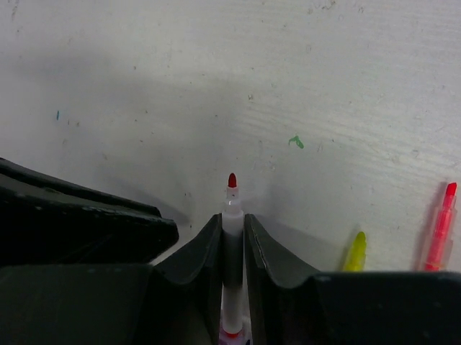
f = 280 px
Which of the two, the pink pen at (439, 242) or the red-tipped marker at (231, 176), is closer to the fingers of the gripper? red-tipped marker
